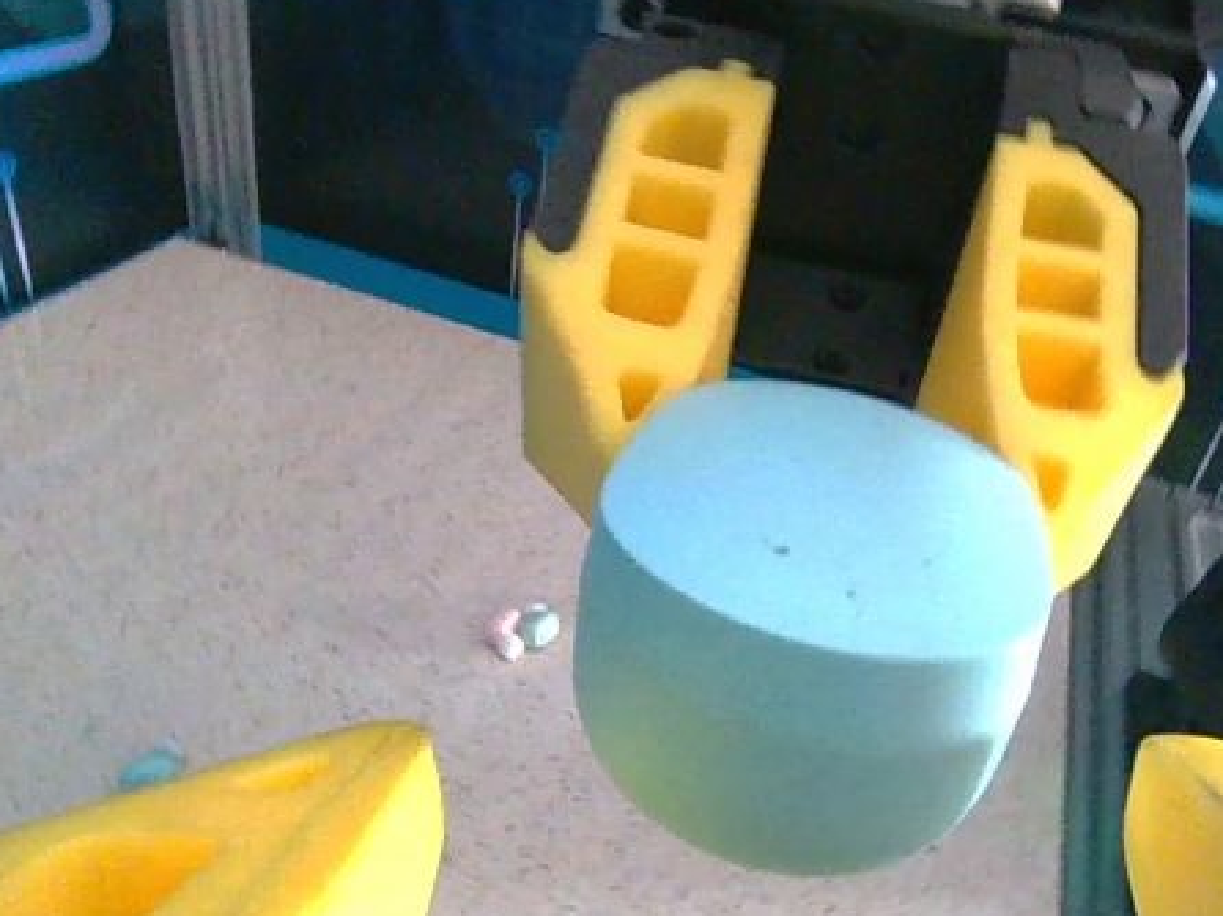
check: width of the case < 8 cm? -> Yep
Estimate the distance between the camera and the case. In centimetres, please. -> 7.3 cm
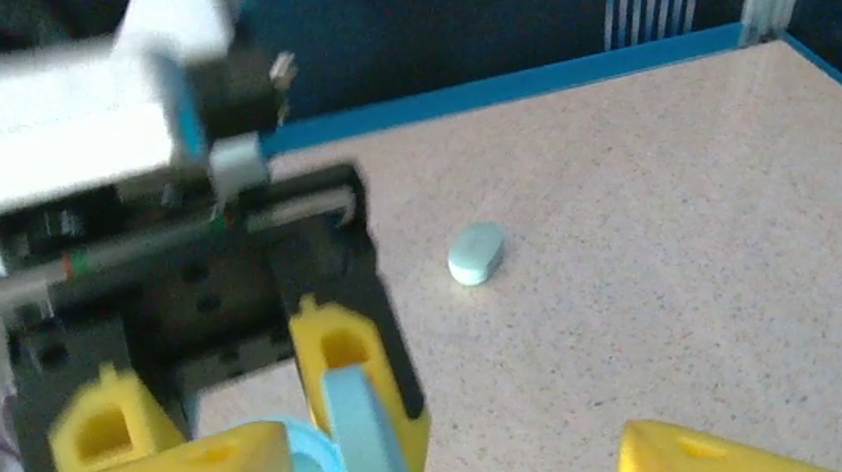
check: width of the pale oval pebble < 3 cm? -> Nope
Estimate the distance between the camera and the pale oval pebble. In centimetres, please. -> 53.5 cm
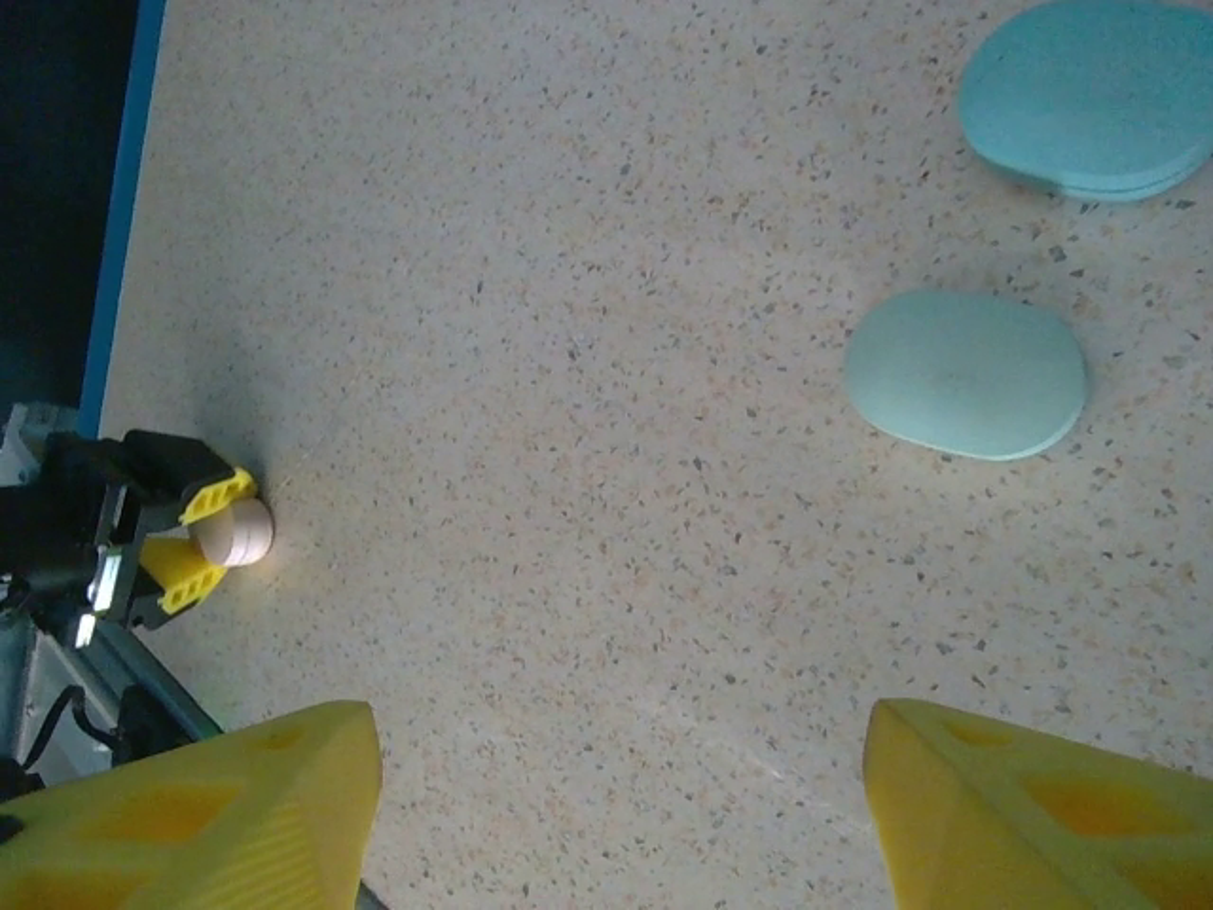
check: width of the mint oval case < 2 cm? -> Nope
Estimate the distance between the camera and the mint oval case. In centimetres, please. -> 18.7 cm
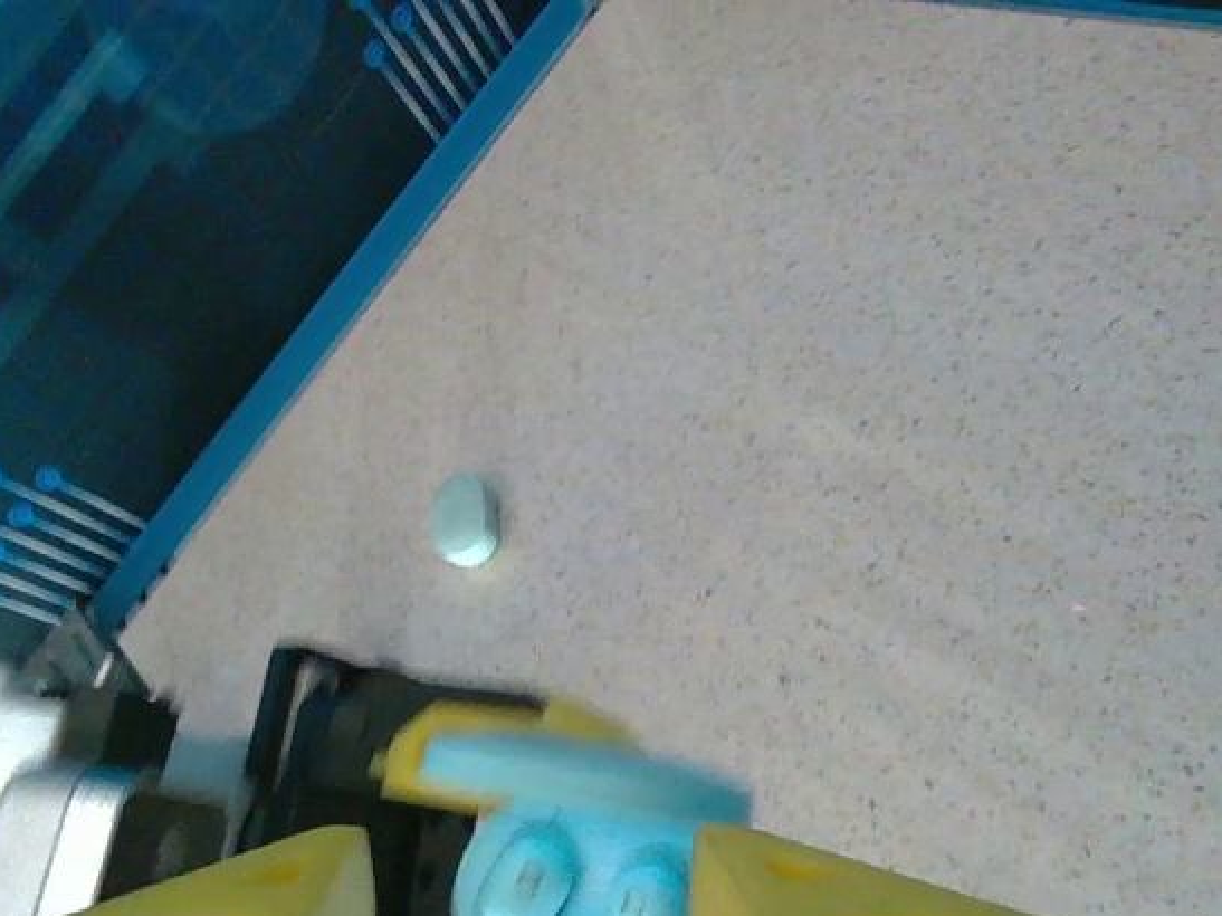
check: width of the closed oval case < 3.2 cm? -> Nope
Estimate the distance between the camera and the closed oval case. In centimetres, please. -> 55.2 cm
